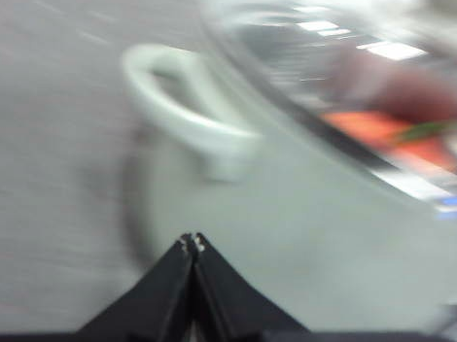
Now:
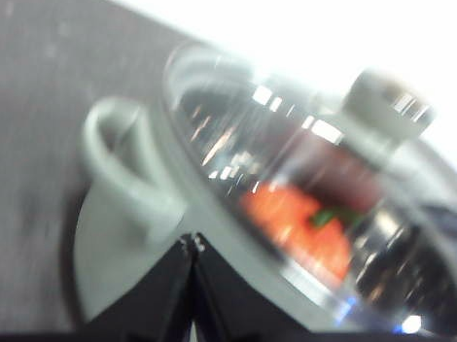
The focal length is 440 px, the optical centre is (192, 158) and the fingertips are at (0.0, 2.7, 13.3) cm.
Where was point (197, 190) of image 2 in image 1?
[272, 113]
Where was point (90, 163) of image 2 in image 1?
[139, 101]
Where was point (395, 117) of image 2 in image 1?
out of view
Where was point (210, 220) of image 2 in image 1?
[292, 142]
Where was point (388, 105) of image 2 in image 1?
out of view
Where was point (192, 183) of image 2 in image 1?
[263, 106]
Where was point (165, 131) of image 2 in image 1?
[220, 62]
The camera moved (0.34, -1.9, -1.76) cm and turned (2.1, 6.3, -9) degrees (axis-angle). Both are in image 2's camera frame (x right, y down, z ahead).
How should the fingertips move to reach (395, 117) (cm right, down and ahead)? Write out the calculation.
In image 1: out of view, so can't triangulate
Depth by eye ~ 22.7 cm
Right of the camera = (x - centre x) * depth / focal length = (395 - 192) * 22.7 / 440 = 10.5 cm
Down from the camera = (y - centre y) * depth / focal length = (117 - 158) * 22.7 / 440 = -2.1 cm
Offset = (right, down, depth) - fingertips = (10.5, -2.1, 22.7) - (0.0, 2.7, 13.3) = (10.5, -4.8, 9.4) cm
Would closing now pinch that exact spot? no
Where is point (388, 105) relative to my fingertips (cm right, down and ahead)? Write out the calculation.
In image 1: out of view, so can't triangulate
Depth by eye ~ 22.9 cm
Right of the camera = (x - centre x) * depth / focal length = (388 - 192) * 22.9 / 440 = 10.2 cm
Down from the camera = (y - centre y) * depth / focal length = (105 - 158) * 22.9 / 440 = -2.8 cm
Offset = (right, down, depth) - fingertips = (10.2, -2.8, 22.9) - (0.0, 2.7, 13.3) = (10.2, -5.5, 9.6) cm
Would closing now pinch that exact spot? no
